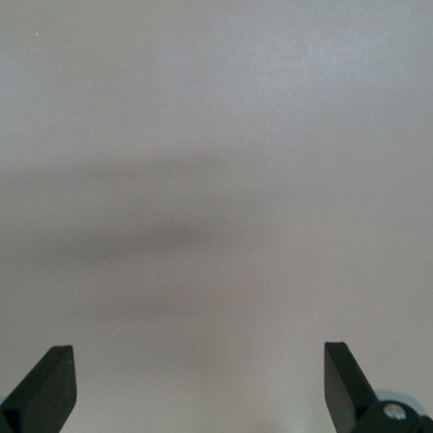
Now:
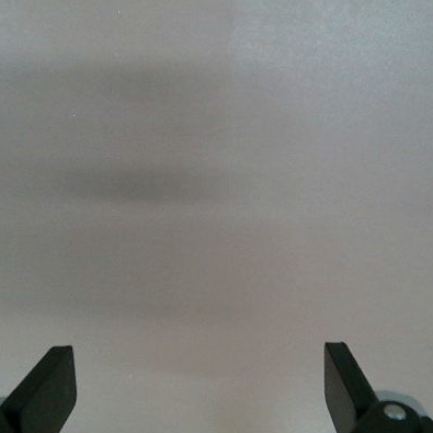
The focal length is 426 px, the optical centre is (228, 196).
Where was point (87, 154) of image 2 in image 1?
[65, 146]
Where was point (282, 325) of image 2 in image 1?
[232, 263]
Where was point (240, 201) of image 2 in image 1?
[182, 165]
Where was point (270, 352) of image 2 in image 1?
[227, 289]
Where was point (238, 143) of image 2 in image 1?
[172, 121]
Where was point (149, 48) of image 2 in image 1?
[99, 62]
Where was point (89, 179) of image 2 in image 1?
[68, 165]
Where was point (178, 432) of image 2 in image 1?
[165, 374]
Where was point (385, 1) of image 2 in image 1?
[257, 4]
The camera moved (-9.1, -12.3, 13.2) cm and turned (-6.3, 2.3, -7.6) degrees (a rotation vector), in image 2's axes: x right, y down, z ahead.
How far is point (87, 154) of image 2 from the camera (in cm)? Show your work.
Match in image 1: (65, 146)
Lens distortion: small
Without the rotation = (65, 146) rotated by (6.3, -2.3, 7.6) degrees = (53, 73)
Shift in y = 73 - 154 = -81 px
Pixels from centre = 73 - 196 = -123 px
Depth = (focal length * move down - pixels from centre * move ahead) / shift = (426 * (-12.3) - (-123) * 13.2) / (-81) = (-5239.8 - (-1623.6)) / (-81) = -3616.2 / (-81) = 44.6 cm
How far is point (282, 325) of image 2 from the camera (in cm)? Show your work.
Match in image 1: (232, 263)
Lens distortion: small
Without the rotation = (232, 263) rotated by (6.3, -2.3, 7.6) degrees = (209, 215)
Shift in y = 215 - 325 = -110 px
Pixels from centre = 215 - 196 = 19 px
Depth = (focal length * move down - pixels from centre * move ahead) / shift = (426 * (-12.3) - 19 * 13.2) / (-110) = (-5239.8 - 250.8) / (-110) = -5490.6 / (-110) = 49.9 cm
